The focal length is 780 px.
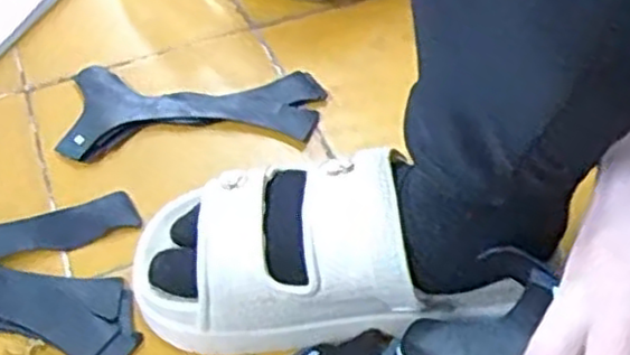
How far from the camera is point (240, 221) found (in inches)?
17.74

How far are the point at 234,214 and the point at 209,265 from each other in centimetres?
3.7

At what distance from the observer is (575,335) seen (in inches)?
13.10

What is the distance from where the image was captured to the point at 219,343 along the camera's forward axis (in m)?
0.462

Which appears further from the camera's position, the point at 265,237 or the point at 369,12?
the point at 369,12

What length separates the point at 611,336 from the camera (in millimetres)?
320

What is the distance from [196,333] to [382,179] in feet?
0.452

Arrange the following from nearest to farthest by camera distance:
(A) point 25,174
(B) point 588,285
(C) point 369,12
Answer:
(B) point 588,285, (A) point 25,174, (C) point 369,12

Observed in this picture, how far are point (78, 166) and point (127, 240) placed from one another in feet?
0.258

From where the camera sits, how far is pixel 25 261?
50.4cm

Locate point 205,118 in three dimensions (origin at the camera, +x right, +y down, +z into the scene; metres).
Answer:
(-0.084, -0.045, 0.593)

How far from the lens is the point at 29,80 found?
61.7 cm

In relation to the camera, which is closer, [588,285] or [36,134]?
[588,285]

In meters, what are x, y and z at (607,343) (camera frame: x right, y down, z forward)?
(0.109, 0.062, 0.322)

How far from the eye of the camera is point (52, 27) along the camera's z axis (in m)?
0.671

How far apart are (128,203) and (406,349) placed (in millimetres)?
221

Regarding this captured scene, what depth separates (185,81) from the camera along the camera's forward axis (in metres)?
0.622

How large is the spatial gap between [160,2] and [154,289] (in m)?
0.337

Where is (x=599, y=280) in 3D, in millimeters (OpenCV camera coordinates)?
(108, 39, 326)

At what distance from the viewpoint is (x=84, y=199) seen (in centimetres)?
53.8

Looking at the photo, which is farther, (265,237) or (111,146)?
(111,146)

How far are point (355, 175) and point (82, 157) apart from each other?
22.5cm

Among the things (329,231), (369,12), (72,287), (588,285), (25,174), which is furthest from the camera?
(369,12)
